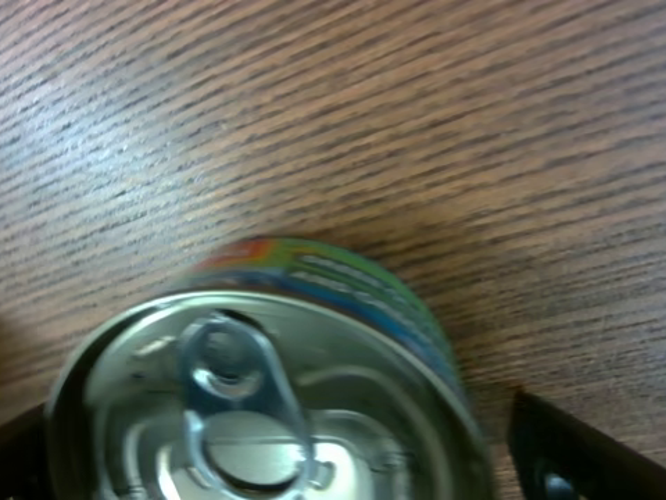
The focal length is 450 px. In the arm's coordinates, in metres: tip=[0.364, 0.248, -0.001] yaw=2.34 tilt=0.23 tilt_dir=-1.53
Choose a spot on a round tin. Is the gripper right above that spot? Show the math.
Round tin: pixel (265, 388)
Going straight down, the gripper lands at: (298, 413)
Offset right in the picture: about -0.002 m
Offset up in the picture: about 0.019 m
Picture right, in the arm's axes = (cos(yaw), sin(yaw)) = (cos(2.34), sin(2.34)) = (-0.696, 0.718)
Picture up, in the arm's axes = (-sin(yaw), cos(yaw)) = (-0.718, -0.696)
Move = offset right * picture right + offset up * picture up = -0.002 * (-0.696, 0.718) + 0.019 * (-0.718, -0.696) = (-0.012, -0.015) m
Goal = tip + move = (0.364, 0.248) + (-0.012, -0.015) = (0.352, 0.233) m
Length of the move = sqrt((-0.012)^2 + (-0.015)^2) = 0.019 m
Lined up (within 0.02 m)? 0.019 < 0.02, so yes
